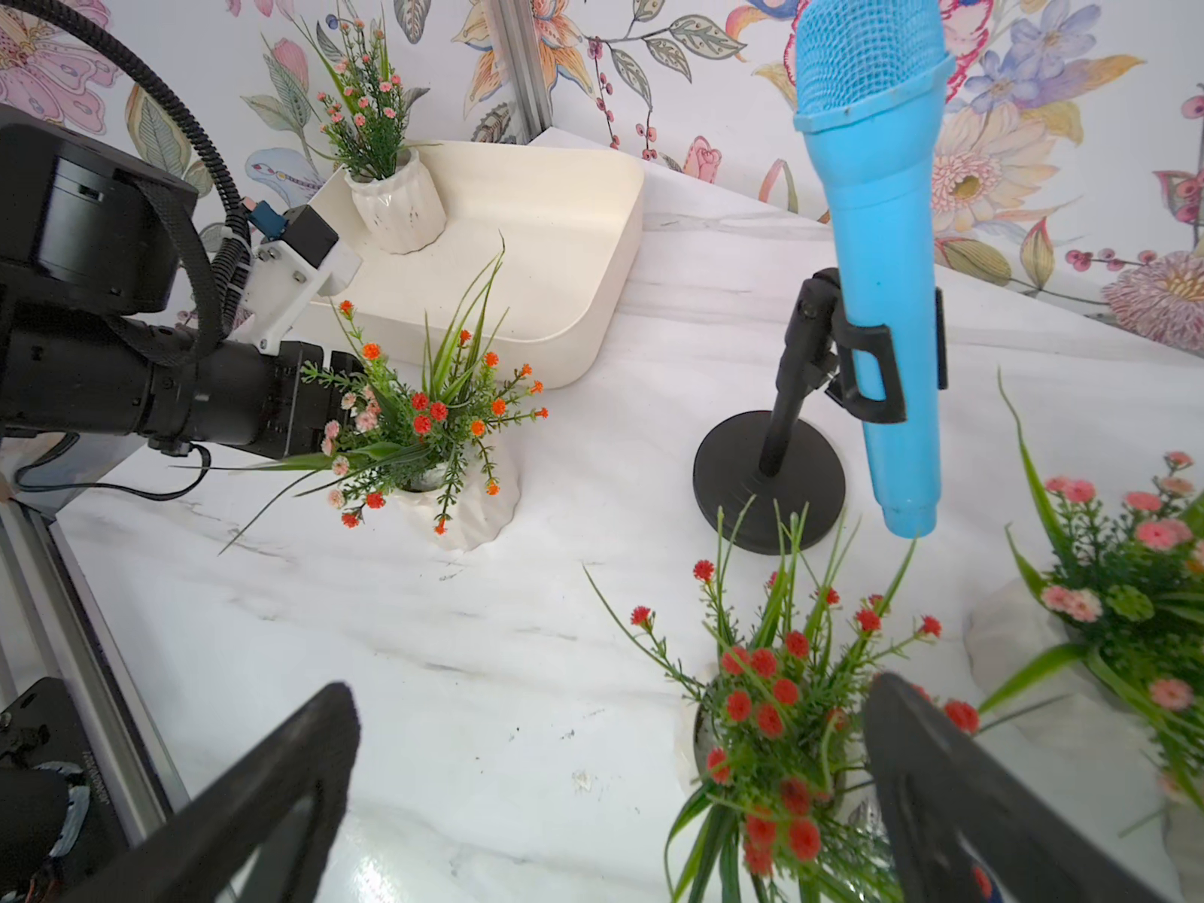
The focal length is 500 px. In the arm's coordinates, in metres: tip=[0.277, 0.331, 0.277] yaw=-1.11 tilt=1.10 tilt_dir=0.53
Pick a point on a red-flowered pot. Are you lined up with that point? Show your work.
Red-flowered pot: at (773, 704)
Spot straight below the gripper: (661, 795)
Gap right in the picture ≈ 0.048 m
Gap up in the picture ≈ 0.018 m
Picture right, in the arm's axes = (cos(yaw), sin(yaw)) = (cos(-1.11), sin(-1.11)) = (0.445, -0.896)
Picture up, in the arm's axes = (-sin(yaw), cos(yaw)) = (0.896, 0.445)
Move = gap right · picture right + gap up · picture up = 0.048 · (0.445, -0.896) + 0.018 · (0.896, 0.445) = (0.037, -0.035) m
Target = tip + move = (0.277, 0.331) + (0.037, -0.035) = (0.314, 0.296) m
Distance to move = √(0.037² + (-0.035)²) = 0.051 m
Lined up (within 0.02 m)? 0.051 ≥ 0.02, so no
